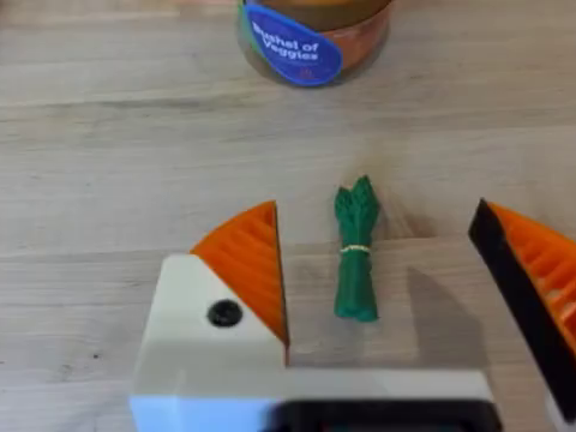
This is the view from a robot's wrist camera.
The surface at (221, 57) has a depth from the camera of 8 in.
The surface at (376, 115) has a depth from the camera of 8 in.
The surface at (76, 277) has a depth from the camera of 9 in.
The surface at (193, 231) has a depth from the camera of 9 in.
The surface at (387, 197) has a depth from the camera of 9 in.
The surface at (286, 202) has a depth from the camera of 9 in.
